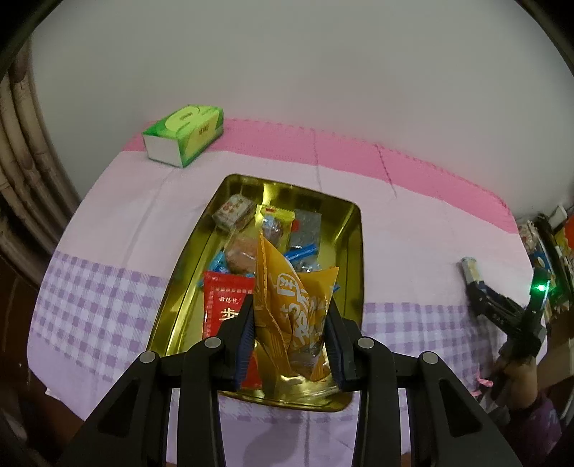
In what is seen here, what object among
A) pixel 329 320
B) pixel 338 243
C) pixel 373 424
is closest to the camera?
pixel 373 424

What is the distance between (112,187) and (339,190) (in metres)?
0.393

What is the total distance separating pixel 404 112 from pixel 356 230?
1.216 feet

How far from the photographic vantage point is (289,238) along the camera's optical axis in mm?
252

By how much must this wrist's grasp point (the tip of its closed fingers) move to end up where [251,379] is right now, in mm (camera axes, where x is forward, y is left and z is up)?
(44, 33, -89)

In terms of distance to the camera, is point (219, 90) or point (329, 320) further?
point (219, 90)

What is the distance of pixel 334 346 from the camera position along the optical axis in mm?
78

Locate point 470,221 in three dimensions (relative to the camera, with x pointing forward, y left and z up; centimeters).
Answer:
(39.9, -44.3, 5.4)

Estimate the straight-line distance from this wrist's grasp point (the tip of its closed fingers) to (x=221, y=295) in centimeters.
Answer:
9.0

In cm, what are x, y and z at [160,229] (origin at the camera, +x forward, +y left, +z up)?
(25.7, 16.8, 1.9)

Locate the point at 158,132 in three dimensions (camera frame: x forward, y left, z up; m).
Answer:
(0.286, 0.213, 0.185)

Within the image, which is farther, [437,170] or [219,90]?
[437,170]

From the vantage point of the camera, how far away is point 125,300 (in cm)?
19.8

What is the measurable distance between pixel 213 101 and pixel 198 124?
151mm

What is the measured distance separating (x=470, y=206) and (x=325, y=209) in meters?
0.468

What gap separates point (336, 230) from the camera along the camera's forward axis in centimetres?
29.9

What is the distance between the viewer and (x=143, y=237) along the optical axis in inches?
9.70

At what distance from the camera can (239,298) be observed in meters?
0.197

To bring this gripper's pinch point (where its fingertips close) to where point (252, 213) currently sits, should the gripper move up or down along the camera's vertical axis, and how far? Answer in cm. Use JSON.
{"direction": "up", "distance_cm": 7.4}

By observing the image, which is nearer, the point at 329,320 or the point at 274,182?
the point at 329,320

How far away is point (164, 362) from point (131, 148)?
0.470m

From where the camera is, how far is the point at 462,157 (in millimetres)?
454

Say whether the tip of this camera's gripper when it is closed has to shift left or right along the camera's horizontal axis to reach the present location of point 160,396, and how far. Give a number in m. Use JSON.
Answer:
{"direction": "left", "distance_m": 0.044}

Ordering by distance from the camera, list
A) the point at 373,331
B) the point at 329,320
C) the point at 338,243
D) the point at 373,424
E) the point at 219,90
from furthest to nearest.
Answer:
the point at 219,90, the point at 338,243, the point at 373,331, the point at 329,320, the point at 373,424

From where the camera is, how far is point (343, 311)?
0.237 meters

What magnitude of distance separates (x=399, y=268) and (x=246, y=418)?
10.58 inches

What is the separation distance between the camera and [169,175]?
31.5 cm
